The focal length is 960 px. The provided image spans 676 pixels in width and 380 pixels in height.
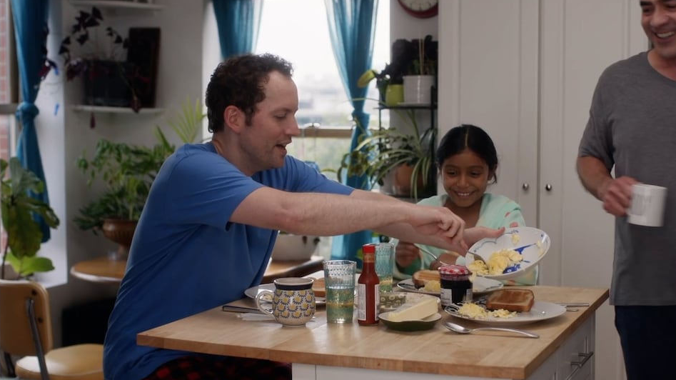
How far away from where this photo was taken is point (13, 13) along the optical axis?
4592 mm

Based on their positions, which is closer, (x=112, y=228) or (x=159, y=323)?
(x=159, y=323)

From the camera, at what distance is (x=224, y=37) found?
16.4 feet

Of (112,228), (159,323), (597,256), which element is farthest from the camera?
(112,228)

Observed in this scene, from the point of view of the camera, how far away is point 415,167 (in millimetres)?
4131

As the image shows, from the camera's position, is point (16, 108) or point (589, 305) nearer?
point (589, 305)

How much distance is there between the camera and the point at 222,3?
16.4 feet

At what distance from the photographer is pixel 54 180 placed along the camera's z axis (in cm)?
487

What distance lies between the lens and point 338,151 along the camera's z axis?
4.93 meters

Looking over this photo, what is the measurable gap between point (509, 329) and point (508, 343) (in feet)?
0.45

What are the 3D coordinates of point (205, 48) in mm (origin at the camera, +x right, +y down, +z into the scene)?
(-678, -724, 4998)

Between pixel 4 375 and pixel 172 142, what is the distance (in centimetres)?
171

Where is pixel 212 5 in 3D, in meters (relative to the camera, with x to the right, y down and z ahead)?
(-0.65, -0.96, 5.06)

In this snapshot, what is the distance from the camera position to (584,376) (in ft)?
8.50

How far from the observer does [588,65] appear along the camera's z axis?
12.3 ft

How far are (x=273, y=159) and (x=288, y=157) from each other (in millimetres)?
340

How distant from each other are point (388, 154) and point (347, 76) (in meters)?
0.66

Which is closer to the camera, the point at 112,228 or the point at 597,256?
the point at 597,256

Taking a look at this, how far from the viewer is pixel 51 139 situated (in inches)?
192

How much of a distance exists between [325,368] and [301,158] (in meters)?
3.10

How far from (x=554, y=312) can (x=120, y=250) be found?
9.25ft

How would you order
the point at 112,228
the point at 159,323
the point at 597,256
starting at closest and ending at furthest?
the point at 159,323, the point at 597,256, the point at 112,228

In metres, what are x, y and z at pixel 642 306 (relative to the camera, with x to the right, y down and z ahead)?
(0.75, 0.29, 2.33)
